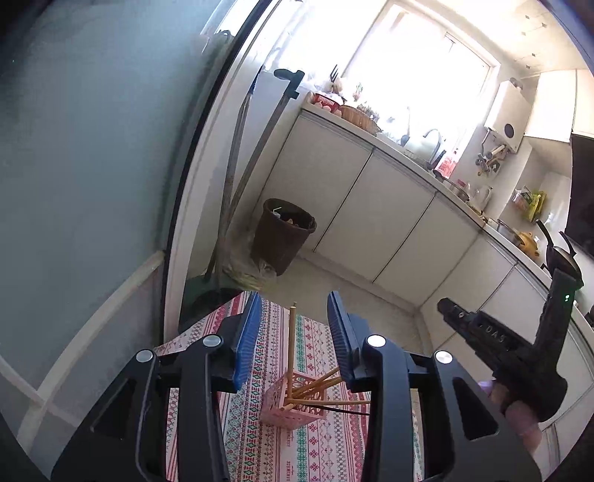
**Question:** Give the depth of the pink perforated basket relative to the camera. Tell me briefly.
**Answer:** The pink perforated basket sits about 28.0 cm away.

**Question:** Verify: width of the dark bin > 40 cm?
**Answer:** nope

**Question:** depth from camera for the dark bin
Tell me briefly.
**Answer:** It's 97.7 cm away.

